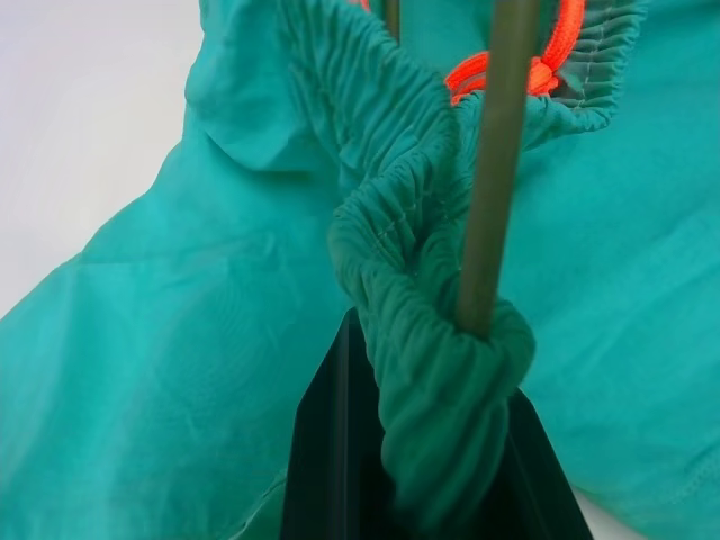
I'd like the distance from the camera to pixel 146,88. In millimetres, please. approx. 212 millimetres
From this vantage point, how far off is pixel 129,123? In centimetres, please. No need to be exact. approx. 21 centimetres
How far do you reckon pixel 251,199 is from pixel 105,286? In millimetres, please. approx. 57 millimetres
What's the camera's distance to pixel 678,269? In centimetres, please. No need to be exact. approx. 13 centimetres
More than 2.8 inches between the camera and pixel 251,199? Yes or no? yes
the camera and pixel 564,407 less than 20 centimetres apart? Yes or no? yes
